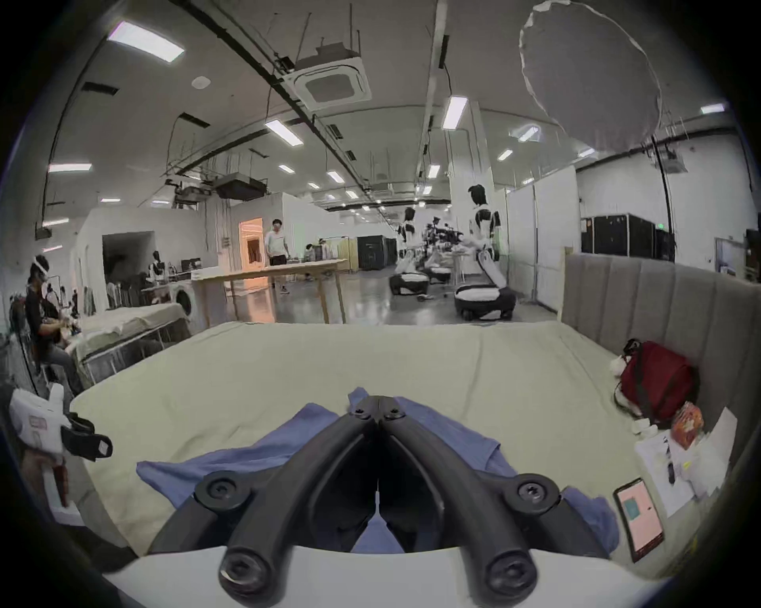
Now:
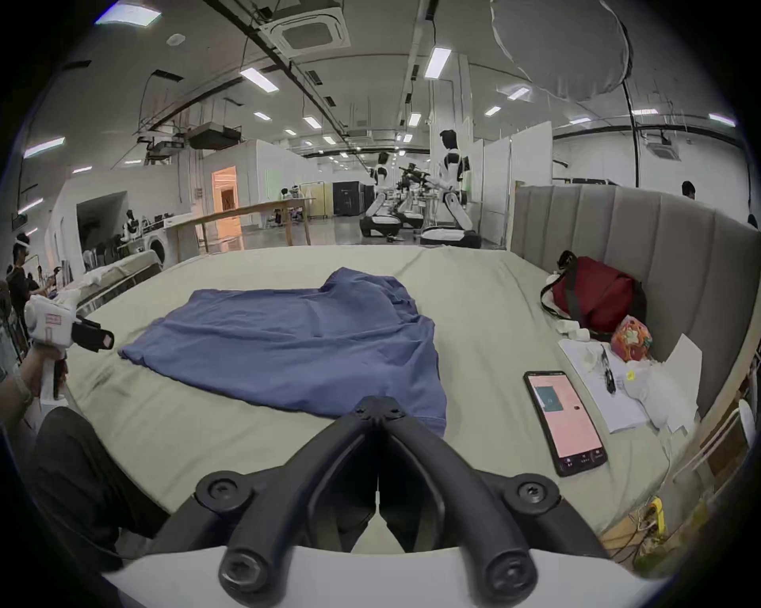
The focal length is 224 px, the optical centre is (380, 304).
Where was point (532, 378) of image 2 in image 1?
[620, 494]
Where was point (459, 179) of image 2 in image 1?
[491, 236]
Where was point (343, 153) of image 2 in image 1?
[364, 206]
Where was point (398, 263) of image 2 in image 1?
[463, 355]
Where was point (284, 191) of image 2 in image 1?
[309, 247]
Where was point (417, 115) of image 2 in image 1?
[437, 167]
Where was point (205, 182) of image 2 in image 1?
[231, 232]
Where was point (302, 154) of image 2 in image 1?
[325, 207]
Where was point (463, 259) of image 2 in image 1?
[522, 341]
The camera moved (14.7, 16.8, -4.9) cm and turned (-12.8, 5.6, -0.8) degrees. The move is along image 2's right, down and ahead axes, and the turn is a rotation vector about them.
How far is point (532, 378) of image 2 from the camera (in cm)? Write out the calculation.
In image 1: (620, 494)
Lens distortion: too large to triangulate
Depth ≈ 26.5 cm
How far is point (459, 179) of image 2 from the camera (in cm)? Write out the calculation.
In image 1: (491, 236)
Lens distortion: too large to triangulate
Depth ≈ 213.9 cm
